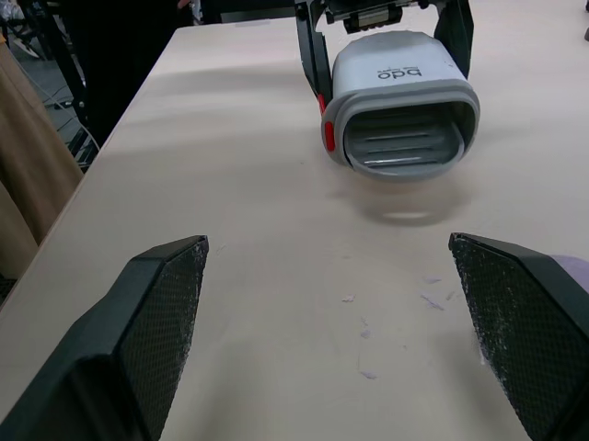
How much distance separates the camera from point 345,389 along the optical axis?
11.0 centimetres

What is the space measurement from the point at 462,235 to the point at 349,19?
160 millimetres

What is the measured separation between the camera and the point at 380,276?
15.0 cm

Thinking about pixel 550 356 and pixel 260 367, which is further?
pixel 260 367

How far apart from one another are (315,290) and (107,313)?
0.09 m

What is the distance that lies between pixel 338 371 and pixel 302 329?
0.066 feet

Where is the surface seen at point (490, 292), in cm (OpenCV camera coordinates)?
(4.5, 1.7, 8.3)

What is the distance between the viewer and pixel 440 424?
9.8 cm

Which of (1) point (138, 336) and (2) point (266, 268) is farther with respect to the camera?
(2) point (266, 268)

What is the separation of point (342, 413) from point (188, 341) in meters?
0.05

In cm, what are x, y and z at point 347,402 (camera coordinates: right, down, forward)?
(1.5, 5.4, 10.6)

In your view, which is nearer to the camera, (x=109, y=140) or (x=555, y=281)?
(x=555, y=281)

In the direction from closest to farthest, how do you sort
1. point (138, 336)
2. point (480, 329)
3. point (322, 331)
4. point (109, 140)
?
point (138, 336) < point (480, 329) < point (322, 331) < point (109, 140)

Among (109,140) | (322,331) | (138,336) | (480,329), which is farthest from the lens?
(109,140)

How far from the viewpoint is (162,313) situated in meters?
0.07

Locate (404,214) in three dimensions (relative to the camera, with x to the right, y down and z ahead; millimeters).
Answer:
(56, -4, 187)

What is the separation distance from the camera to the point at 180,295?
0.08 metres

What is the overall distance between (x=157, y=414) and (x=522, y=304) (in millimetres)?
74

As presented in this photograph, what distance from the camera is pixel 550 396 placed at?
0.06 metres

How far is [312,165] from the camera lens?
0.764 feet

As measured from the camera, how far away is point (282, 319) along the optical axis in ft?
0.43

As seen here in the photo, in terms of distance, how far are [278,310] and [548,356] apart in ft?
0.29

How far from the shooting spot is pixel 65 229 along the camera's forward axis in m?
0.20
